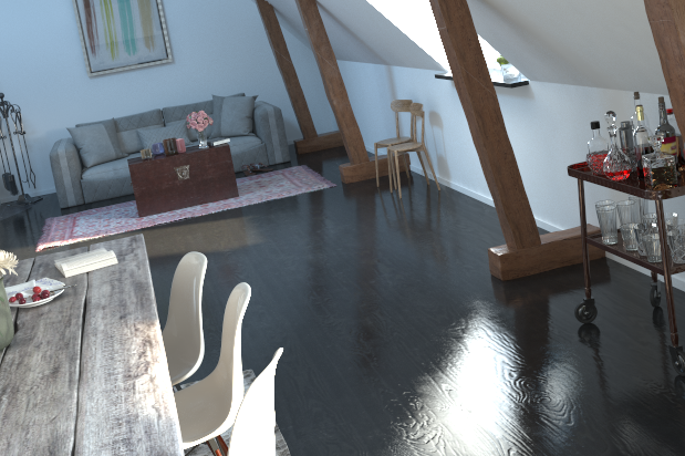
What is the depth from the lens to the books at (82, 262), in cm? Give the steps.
Opposite edges: (58, 270), (114, 253)
Actual span parallel to the image plane ≈ 22.9 cm
Span in the image = √((114 − 58)² + (270 − 253)²) = 59 px
Focal length ≈ 980 px
Distance = focal length × actual span / span in the image = 980 × 22.9 / 59 = 380.4 cm
